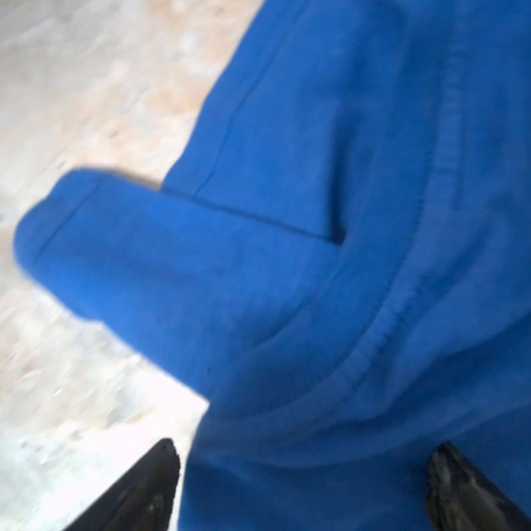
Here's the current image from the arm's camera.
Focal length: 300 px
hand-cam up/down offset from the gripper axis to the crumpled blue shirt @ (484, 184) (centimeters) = 7.2 up
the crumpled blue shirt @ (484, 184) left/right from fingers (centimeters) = 6.1 right
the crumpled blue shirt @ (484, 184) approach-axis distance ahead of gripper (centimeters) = 3.4
